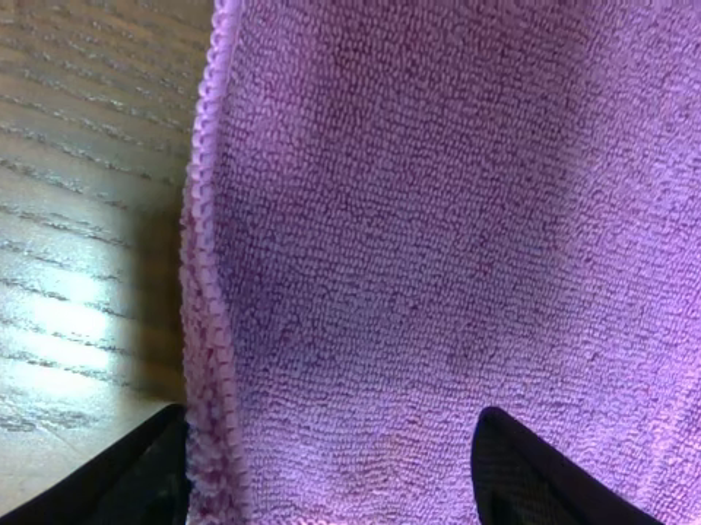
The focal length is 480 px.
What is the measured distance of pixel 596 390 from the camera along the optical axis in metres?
0.13

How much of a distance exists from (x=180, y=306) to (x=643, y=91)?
0.11 meters

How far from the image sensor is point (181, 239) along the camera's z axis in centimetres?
9.4

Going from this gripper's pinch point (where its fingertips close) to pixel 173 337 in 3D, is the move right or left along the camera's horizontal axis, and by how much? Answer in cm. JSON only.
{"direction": "left", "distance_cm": 3.3}

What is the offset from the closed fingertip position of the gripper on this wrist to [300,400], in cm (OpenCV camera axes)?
(-0.7, -0.3, 1.2)

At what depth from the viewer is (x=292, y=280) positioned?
0.10 m

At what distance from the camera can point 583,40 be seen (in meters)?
0.10

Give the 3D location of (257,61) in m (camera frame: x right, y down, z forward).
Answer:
(-0.017, -0.037, 0.088)

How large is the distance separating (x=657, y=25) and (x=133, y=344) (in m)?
0.13

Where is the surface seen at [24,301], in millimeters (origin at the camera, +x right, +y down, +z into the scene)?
(-64, 8, 90)

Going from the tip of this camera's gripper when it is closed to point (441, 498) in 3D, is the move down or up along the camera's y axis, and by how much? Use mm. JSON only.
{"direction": "down", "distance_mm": 27}

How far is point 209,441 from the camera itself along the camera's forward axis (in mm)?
100

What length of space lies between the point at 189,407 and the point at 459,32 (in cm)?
9.6

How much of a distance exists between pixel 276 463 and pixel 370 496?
2.7cm

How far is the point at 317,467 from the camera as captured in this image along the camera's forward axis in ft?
0.37

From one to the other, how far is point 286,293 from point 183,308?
0.071ft

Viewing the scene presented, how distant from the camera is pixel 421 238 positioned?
105 mm

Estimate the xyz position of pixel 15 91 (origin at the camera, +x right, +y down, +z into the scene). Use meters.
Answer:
(-0.059, -0.030, 0.081)

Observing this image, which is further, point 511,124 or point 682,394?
point 682,394

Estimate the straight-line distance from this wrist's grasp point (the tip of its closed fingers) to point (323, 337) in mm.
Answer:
20

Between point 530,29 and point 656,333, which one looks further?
point 656,333

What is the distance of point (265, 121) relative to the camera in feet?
0.30

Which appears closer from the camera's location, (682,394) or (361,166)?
(361,166)

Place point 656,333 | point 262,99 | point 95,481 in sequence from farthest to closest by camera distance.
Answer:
1. point 656,333
2. point 262,99
3. point 95,481

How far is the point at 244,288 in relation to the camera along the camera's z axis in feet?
0.32

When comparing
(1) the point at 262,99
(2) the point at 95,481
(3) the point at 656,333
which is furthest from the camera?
(3) the point at 656,333

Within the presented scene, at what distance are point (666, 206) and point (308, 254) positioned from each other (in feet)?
0.29
